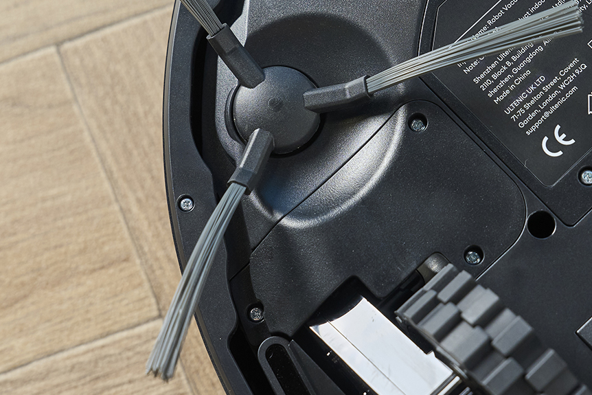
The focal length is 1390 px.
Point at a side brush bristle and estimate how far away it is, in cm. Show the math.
Position in the image: (192, 286)
Endpoints: (155, 374), (234, 184)
Span in the image = sqrt((234 - 155)**2 + (374 - 184)**2) = 206 px
Real span ~ 4.9 cm
Distance = focal length * real span / span in the image = 1390 * 4.9 / 206 = 33.1 cm
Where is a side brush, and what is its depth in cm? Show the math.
Position in the image: (452, 55)
Endpoints: (304, 106), (581, 11)
Span in the image = sqrt((581 - 304)**2 + (106 - 11)**2) = 293 px
Real span ~ 7.4 cm
Distance = focal length * real span / span in the image = 1390 * 7.4 / 293 = 35.1 cm
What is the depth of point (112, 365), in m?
0.465
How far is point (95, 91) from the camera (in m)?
0.486
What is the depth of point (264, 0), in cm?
39.0
